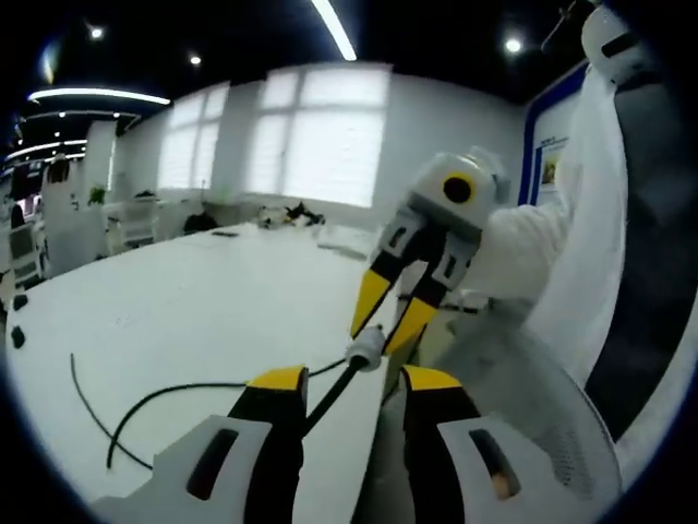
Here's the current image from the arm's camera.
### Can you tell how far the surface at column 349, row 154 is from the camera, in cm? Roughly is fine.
Roughly 222 cm.

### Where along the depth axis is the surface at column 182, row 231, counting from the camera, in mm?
Roughly 1353 mm.

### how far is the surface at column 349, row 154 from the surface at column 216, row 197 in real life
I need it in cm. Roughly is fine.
Roughly 185 cm.

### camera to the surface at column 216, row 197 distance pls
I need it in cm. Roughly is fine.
Roughly 262 cm.

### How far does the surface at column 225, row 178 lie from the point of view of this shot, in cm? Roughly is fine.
Roughly 254 cm.

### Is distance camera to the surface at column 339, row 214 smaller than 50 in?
No.

